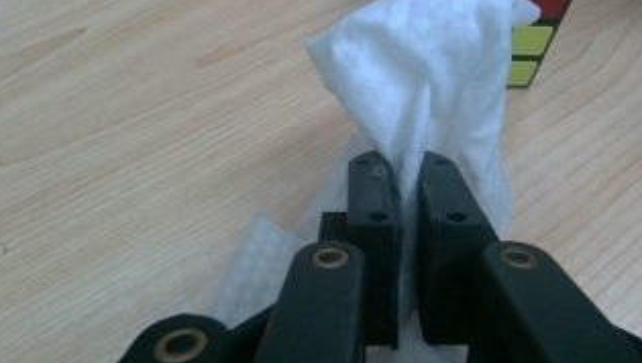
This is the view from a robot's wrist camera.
Which one is closer up, the white wipe at (435, 60) or the spot at (587, 133)? white wipe at (435, 60)
how much further is the spot at (223, 225) than the spot at (371, 251) from the cam
Answer in centimetres. 9.0
What distance is the spot at (174, 49) from the camera at, in centimetres? 20.8
Pick the farther one: the spot at (92, 100) or the spot at (123, 343). spot at (92, 100)
Measure the spot at (174, 49) to the white wipe at (435, 60), straight line. Answer in centimetres. 15.7
